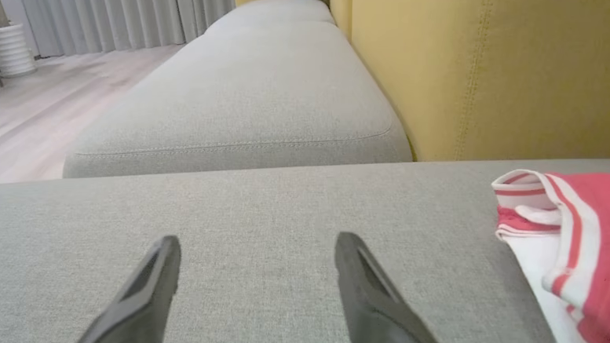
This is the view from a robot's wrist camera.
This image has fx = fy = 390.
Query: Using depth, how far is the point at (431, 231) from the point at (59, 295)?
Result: 252 millimeters
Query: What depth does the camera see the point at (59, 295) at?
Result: 222 millimeters
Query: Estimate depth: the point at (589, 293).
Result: 152 millimeters
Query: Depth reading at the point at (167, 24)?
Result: 3502 millimeters
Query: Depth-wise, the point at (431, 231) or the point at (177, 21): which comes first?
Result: the point at (431, 231)
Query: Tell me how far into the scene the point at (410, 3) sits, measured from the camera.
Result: 671 millimeters
